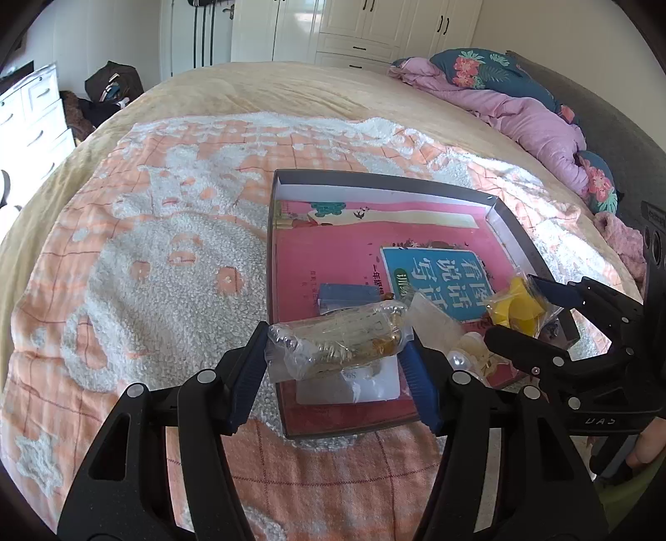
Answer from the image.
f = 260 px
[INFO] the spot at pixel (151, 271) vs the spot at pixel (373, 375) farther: The spot at pixel (151, 271)
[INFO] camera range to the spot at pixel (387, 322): 110 millimetres
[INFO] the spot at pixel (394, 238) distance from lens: 250 millimetres
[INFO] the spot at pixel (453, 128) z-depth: 650 millimetres
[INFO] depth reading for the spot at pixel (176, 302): 171 millimetres
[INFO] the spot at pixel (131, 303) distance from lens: 159 millimetres
